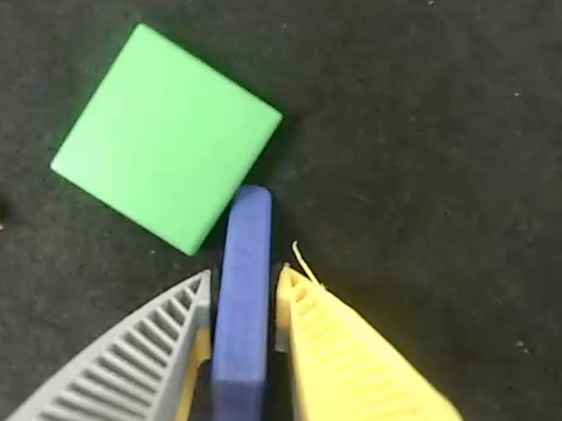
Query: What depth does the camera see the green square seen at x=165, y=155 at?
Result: Approximately 105 millimeters
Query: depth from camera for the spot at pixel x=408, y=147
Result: Approximately 110 millimeters
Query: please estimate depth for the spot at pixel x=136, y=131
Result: Approximately 104 millimeters
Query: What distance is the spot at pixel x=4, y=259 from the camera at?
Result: Approximately 111 millimeters
